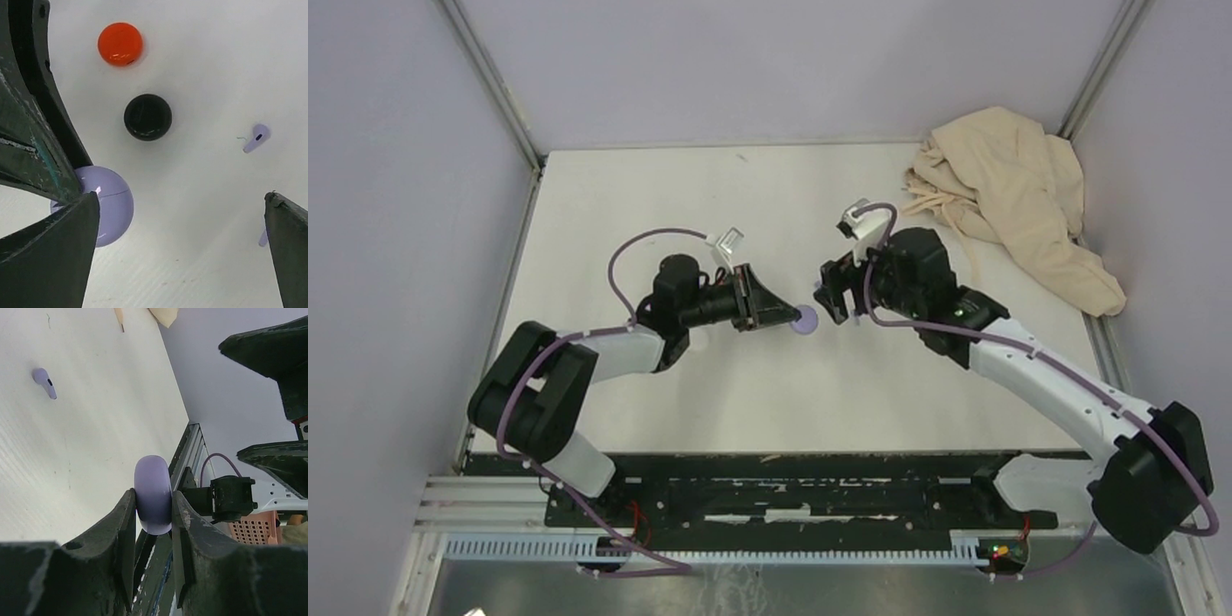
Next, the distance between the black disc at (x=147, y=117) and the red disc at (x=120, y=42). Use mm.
90 millimeters

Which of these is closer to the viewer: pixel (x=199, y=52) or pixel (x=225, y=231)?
pixel (x=225, y=231)

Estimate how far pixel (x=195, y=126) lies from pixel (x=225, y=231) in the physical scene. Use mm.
111 millimeters

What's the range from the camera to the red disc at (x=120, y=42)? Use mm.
369 millimeters

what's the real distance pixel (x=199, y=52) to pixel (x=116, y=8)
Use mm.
113 millimeters

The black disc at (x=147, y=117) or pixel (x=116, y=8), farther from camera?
pixel (x=116, y=8)

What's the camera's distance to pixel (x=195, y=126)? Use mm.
351 millimeters

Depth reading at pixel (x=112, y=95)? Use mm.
375 millimeters

